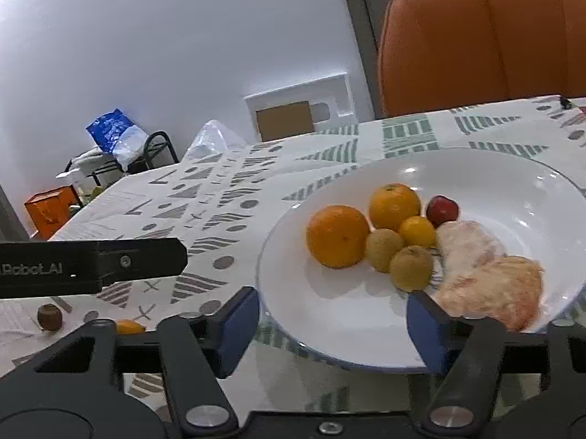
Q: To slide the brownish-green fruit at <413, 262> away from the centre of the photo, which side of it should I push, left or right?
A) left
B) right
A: A
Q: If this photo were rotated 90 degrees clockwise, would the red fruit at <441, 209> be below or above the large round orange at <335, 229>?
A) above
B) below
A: B
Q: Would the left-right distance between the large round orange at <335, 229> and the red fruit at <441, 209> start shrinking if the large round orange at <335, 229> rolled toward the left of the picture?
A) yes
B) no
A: B
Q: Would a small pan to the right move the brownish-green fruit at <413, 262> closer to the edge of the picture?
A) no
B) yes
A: A
